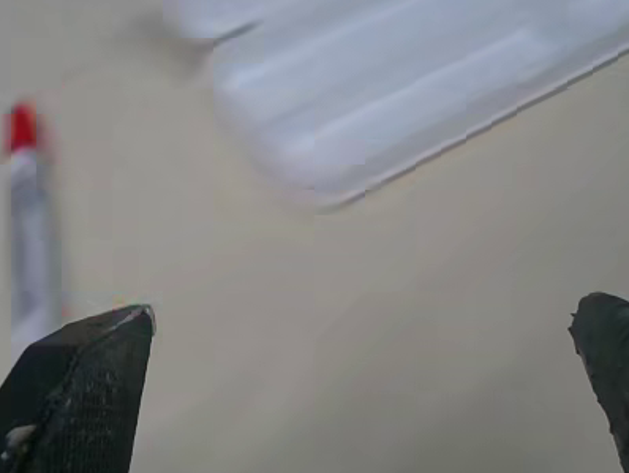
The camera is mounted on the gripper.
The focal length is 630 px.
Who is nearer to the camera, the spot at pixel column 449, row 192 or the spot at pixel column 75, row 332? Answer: the spot at pixel column 75, row 332
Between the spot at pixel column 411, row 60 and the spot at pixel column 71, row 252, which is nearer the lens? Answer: the spot at pixel column 71, row 252
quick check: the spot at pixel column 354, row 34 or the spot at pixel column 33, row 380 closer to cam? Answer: the spot at pixel column 33, row 380
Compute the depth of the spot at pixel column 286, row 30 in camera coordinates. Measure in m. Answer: 0.30 m
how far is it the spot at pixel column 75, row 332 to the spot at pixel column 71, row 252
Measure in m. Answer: 0.16 m
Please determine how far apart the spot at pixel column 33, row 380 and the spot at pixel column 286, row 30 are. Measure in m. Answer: 0.26 m
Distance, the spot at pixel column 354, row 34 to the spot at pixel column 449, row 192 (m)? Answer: 0.11 m
